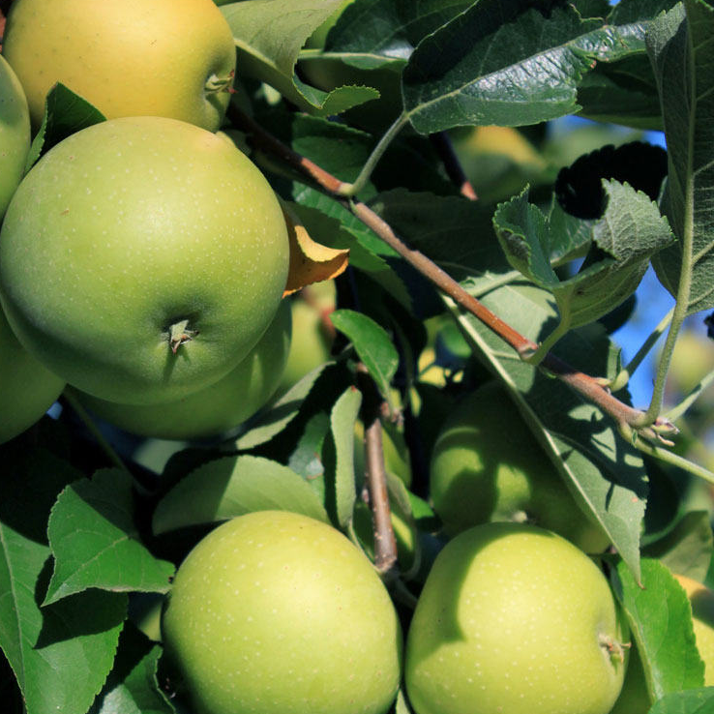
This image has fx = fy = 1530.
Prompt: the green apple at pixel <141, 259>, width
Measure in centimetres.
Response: 7.3 centimetres

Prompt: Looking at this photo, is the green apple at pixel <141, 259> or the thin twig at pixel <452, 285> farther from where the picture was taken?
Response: The thin twig

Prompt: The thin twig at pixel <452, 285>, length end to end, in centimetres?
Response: 15.6 centimetres

